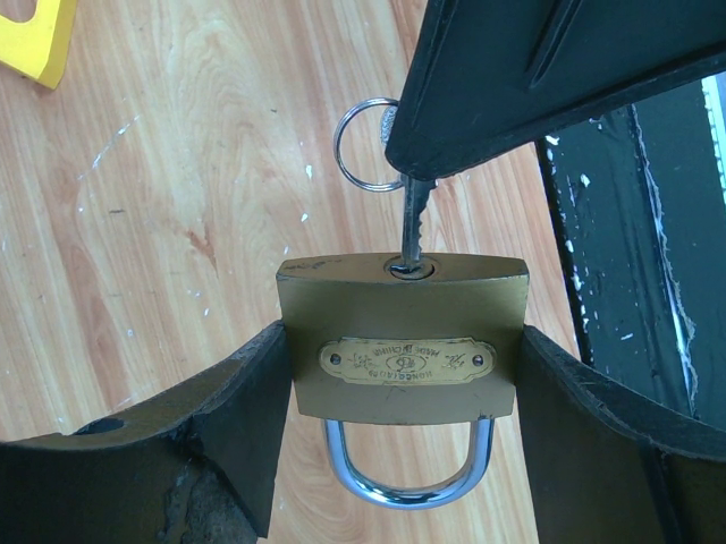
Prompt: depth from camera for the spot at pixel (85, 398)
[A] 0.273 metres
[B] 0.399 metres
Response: A

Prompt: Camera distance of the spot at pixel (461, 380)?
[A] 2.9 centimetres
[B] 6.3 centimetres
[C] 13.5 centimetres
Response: C

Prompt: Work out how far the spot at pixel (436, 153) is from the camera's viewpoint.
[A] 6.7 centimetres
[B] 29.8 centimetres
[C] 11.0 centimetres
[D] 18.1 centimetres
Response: C

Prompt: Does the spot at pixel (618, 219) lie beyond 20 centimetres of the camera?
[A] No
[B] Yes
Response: B

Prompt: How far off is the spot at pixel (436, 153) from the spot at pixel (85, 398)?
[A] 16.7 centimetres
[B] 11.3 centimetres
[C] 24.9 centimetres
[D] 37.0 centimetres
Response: C

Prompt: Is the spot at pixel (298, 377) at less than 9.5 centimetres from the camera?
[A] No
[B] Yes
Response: A

